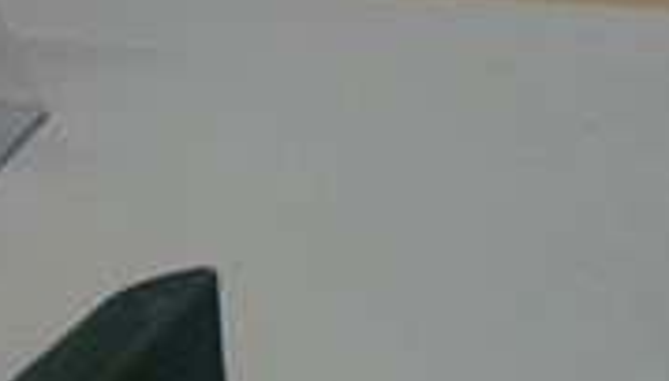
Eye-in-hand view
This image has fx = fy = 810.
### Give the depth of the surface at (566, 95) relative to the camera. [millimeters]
321mm

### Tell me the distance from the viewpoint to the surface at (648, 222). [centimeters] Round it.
26cm

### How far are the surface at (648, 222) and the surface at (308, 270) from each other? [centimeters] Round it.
12cm

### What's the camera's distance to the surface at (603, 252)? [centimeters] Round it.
26cm

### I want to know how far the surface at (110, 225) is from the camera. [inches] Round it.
12in

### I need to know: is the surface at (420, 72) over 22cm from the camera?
yes

